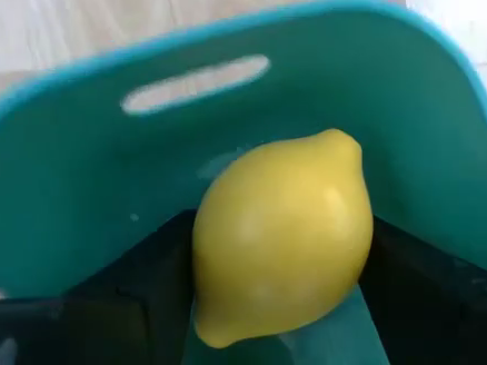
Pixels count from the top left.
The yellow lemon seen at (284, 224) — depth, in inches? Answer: The depth is 3.0 in.
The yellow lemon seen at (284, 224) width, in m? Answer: Looks like 0.043 m.
